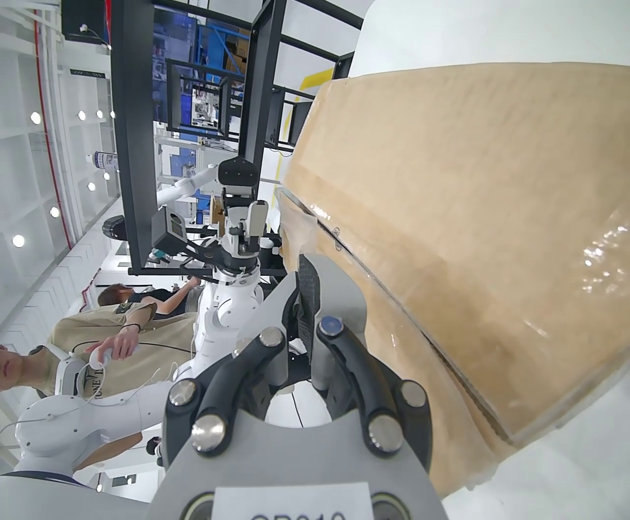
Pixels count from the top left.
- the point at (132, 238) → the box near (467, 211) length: 76 cm
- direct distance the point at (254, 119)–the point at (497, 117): 66 cm
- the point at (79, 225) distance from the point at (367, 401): 553 cm
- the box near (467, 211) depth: 12 cm
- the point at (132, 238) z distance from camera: 63 cm
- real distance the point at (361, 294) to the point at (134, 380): 81 cm
